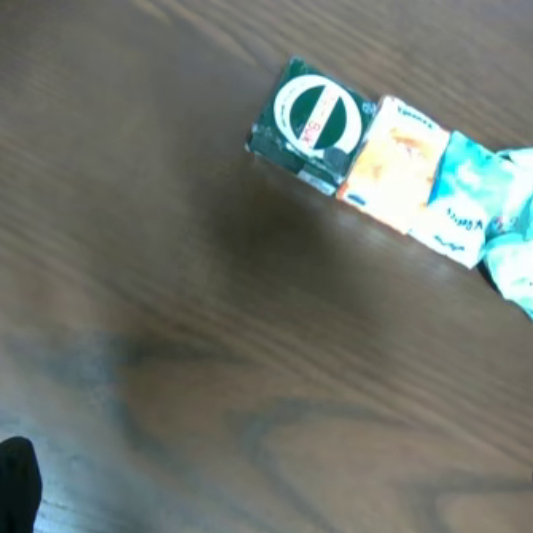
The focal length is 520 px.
Checking alignment with the teal tissue packet: does the arm go left or right?
(A) left
(B) right
B
how to center the jaws on the green pack? left or right, up or down, how much
(A) right 1.5 centimeters, up 2.2 centimeters
(B) right 1.5 centimeters, down 2.2 centimeters
A
tcp to the teal tissue packet along the approach axis, how far
(A) 16.2 centimeters
(B) 34.5 centimeters
(C) 23.6 centimeters
(D) 50.3 centimeters
C
What is the forward (approach-axis) distance from the jaw tips to the green pack?
(A) 43.9 centimeters
(B) 24.5 centimeters
B
